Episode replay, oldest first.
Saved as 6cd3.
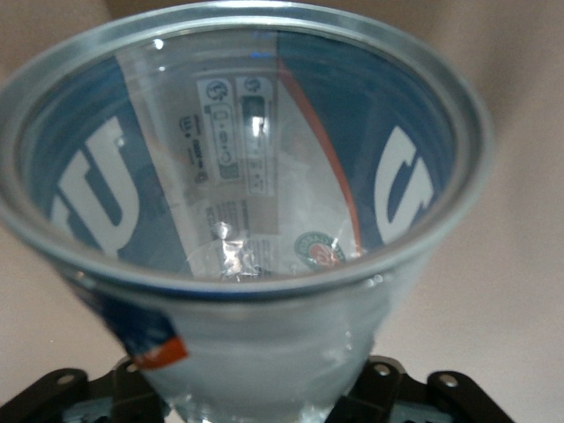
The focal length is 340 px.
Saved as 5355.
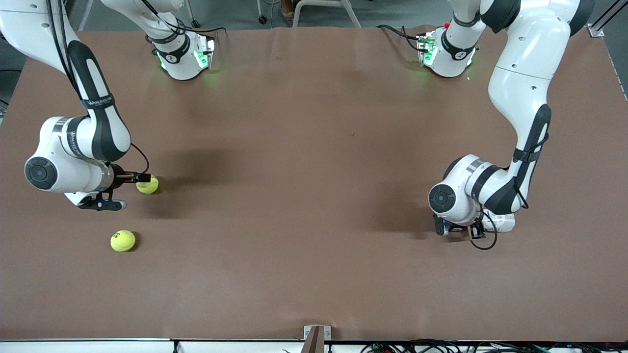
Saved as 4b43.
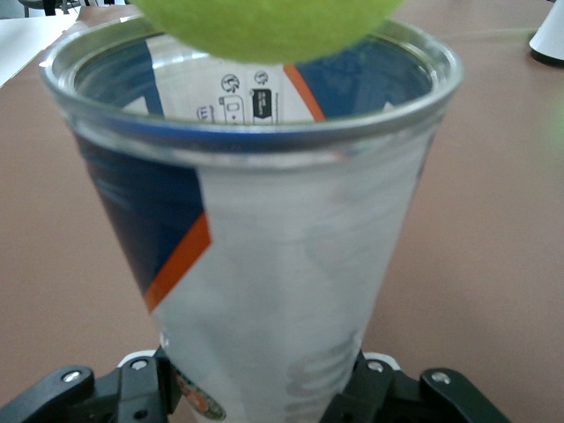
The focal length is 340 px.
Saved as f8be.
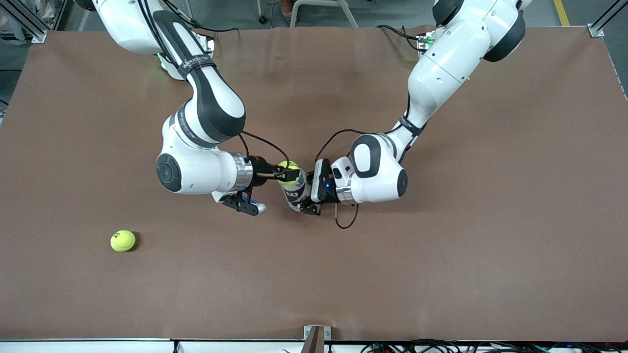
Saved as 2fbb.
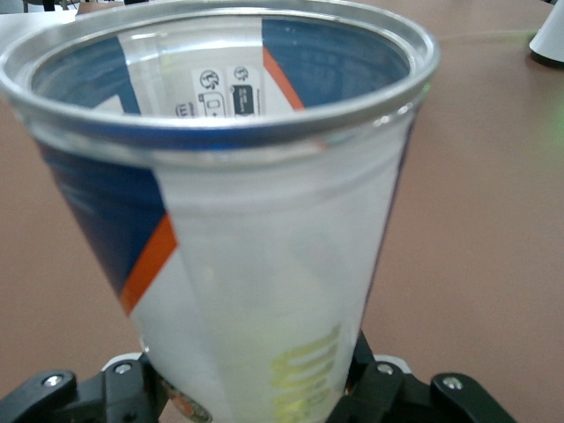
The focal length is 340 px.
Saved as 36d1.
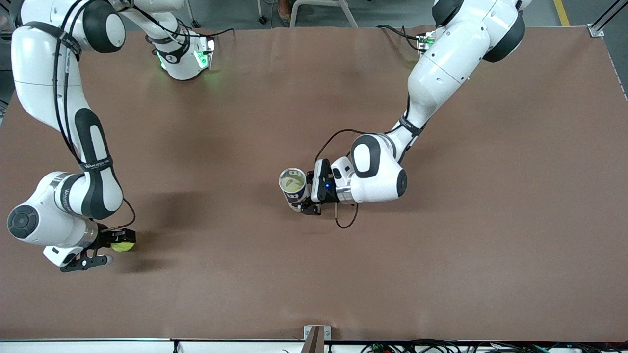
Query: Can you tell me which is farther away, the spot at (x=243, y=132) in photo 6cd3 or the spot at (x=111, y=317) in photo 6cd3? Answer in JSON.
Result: {"value": "spot at (x=243, y=132) in photo 6cd3"}
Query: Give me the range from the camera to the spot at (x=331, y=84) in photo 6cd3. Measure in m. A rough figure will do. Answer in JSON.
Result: {"value_m": 0.12}
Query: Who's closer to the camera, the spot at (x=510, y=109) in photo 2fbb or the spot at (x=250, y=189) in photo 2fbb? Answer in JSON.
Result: {"value": "spot at (x=250, y=189) in photo 2fbb"}
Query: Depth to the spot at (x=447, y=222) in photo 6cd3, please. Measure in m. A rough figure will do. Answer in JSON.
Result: {"value_m": 0.12}
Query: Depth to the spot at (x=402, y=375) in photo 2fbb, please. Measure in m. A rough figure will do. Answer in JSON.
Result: {"value_m": 0.11}
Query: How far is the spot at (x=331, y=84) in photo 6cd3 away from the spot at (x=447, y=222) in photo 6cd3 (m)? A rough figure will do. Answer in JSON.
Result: {"value_m": 0.06}
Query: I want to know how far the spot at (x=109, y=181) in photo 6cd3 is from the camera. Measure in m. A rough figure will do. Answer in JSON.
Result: {"value_m": 0.12}
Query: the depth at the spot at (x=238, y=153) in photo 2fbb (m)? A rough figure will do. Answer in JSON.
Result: {"value_m": 0.06}
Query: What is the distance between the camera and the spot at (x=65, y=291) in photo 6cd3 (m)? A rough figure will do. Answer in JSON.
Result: {"value_m": 0.18}
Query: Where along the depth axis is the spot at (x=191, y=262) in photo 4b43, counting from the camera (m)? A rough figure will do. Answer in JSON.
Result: {"value_m": 0.07}
